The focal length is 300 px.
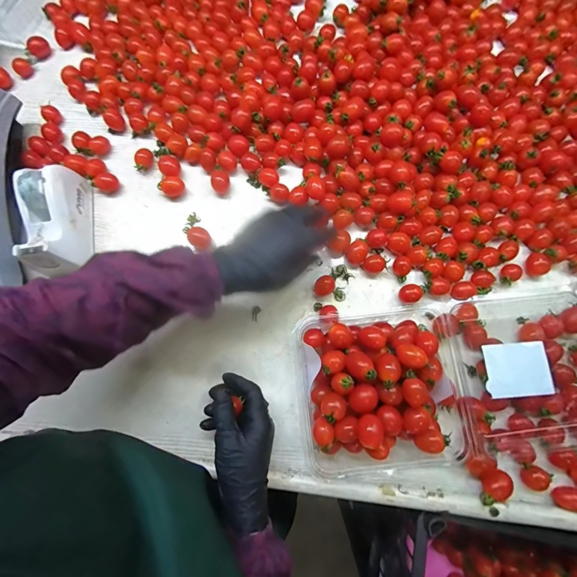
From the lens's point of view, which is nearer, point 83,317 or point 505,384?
point 83,317

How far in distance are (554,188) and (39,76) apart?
0.838 metres

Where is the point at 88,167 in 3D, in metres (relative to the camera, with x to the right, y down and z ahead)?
(-0.289, -0.174, 0.440)

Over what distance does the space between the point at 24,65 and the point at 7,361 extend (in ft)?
1.850

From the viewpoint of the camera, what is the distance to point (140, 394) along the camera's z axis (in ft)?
1.291

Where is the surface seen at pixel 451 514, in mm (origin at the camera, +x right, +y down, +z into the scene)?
(179, 248, 333)

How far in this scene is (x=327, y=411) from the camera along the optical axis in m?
0.334

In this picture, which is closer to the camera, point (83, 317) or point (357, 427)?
point (83, 317)

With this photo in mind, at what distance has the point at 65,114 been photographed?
49.6cm

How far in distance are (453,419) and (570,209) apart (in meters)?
0.329

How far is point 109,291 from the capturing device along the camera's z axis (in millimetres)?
264

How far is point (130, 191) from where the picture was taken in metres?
0.460

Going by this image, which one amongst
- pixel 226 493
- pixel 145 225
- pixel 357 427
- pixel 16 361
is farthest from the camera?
pixel 145 225

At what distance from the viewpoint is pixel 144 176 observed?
46.2 centimetres

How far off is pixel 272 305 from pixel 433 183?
0.280m

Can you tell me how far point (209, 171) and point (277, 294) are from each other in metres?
0.215

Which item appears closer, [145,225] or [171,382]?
[171,382]

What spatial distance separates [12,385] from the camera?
0.229 m

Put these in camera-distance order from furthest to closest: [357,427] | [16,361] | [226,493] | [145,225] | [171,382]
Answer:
[145,225], [171,382], [357,427], [226,493], [16,361]

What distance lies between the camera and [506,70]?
46.0 cm

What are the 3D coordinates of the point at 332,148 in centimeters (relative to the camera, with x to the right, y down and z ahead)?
(6.0, -19.1, 41.7)

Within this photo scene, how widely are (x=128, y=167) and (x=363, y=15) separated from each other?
44.7cm

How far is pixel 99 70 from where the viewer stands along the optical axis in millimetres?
486
